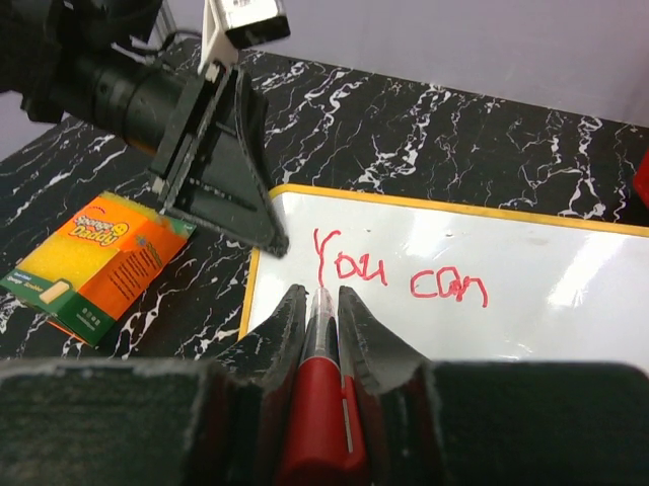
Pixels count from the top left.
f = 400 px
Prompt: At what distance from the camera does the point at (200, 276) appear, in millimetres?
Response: 410

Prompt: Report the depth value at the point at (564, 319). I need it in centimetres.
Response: 23.0

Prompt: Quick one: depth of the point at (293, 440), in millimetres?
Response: 68

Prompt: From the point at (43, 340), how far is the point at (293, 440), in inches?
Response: 16.1

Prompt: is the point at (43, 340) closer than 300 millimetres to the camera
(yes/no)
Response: No.

